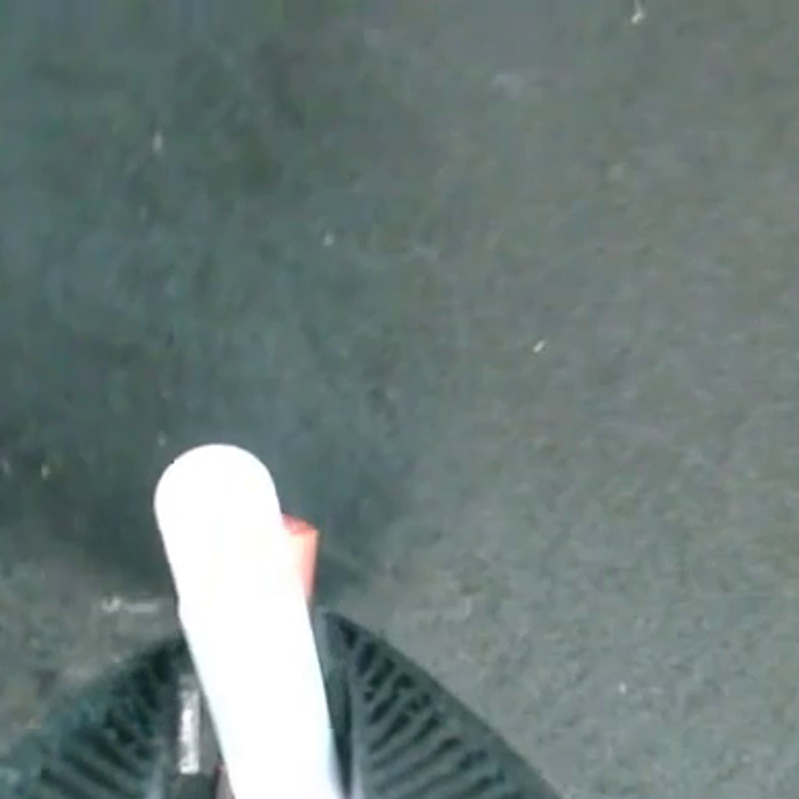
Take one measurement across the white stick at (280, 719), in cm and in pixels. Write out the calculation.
True span ≈ 1.5 cm
Endpoints: (217, 737), (325, 708)
Apparent span = √((325 - 217)² + (737 - 708)²) = 112 px
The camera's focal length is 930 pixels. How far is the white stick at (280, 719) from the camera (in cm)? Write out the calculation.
Depth = focal length × true span / apparent span = 930 × 1.5 / 112 = 12.5 cm
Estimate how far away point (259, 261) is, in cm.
15.0
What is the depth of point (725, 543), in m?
0.169
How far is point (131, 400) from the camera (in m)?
0.148
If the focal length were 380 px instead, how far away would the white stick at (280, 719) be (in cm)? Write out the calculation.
Depth = focal length × true span / apparent span = 380 × 1.5 / 112 = 5.1 cm
